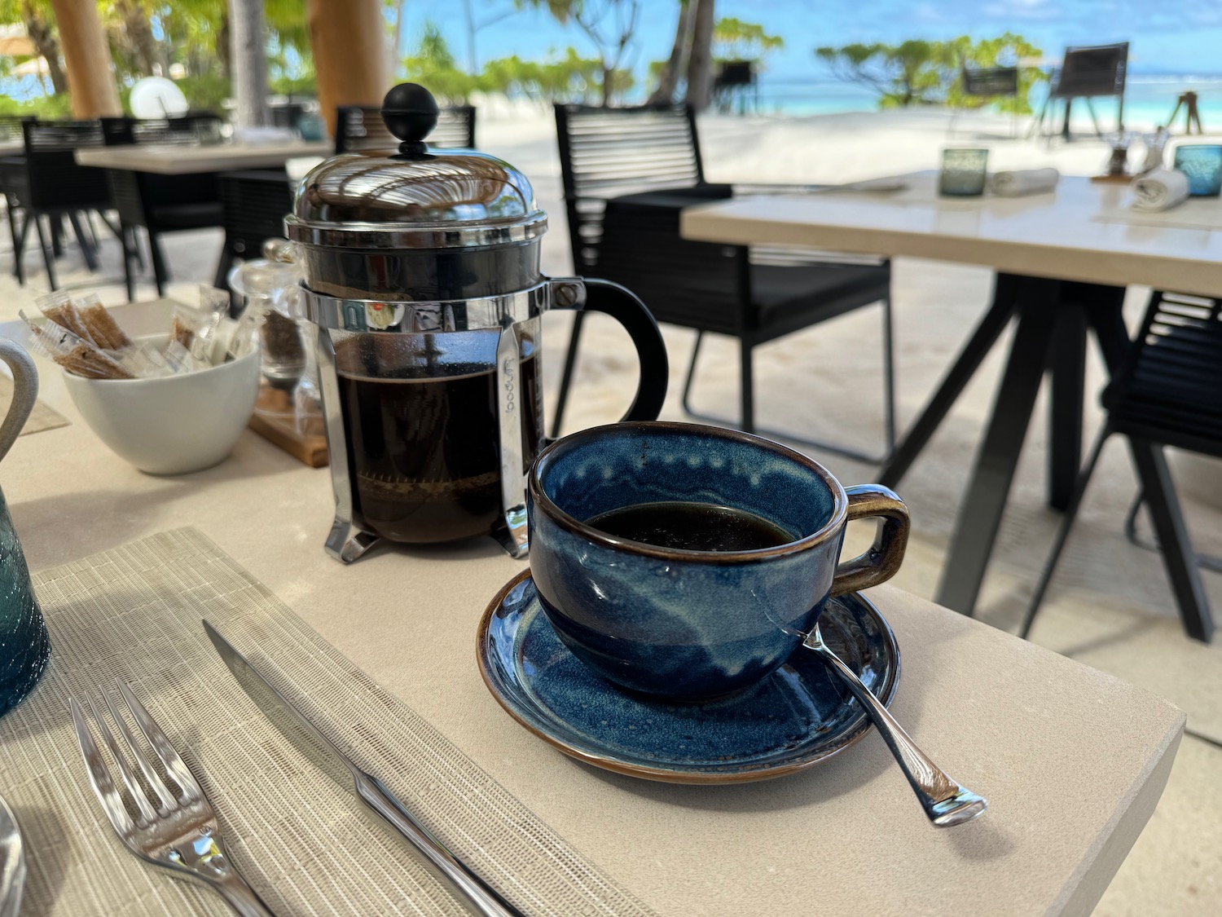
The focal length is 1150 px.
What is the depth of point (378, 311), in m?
0.501
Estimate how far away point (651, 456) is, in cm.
47.3
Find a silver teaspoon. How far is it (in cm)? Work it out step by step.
Position in the image: (906, 751)
Opposite edges: (811, 633), (964, 819)
Apparent span = sqrt((964 - 811)**2 + (819 - 633)**2) = 241 px
Actual span ~ 8.0 cm
Depth = focal length * actual span / apparent span = 1150 * 8.0 / 241 = 38.2 cm
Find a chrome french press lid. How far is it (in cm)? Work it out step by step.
Position in the image: (415, 191)
Opposite edges: (297, 191), (532, 193)
Apparent span = sqrt((532 - 297)**2 + (193 - 191)**2) = 235 px
Actual span ~ 9.9 cm
Depth = focal length * actual span / apparent span = 1150 * 9.9 / 235 = 48.4 cm
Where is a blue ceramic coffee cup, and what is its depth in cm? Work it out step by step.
Position in the image: (688, 587)
Opposite edges: (530, 554), (901, 554)
Apparent span = 901 - 530 = 371 px
Actual span ~ 13.1 cm
Depth = focal length * actual span / apparent span = 1150 * 13.1 / 371 = 40.6 cm
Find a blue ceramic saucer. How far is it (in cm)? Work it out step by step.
Position in the image: (686, 731)
Opposite edges: (488, 687), (887, 702)
Apparent span = sqrt((887 - 488)**2 + (702 - 687)**2) = 399 px
Actual span ~ 14.7 cm
Depth = focal length * actual span / apparent span = 1150 * 14.7 / 399 = 42.4 cm
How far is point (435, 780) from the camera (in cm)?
41.8
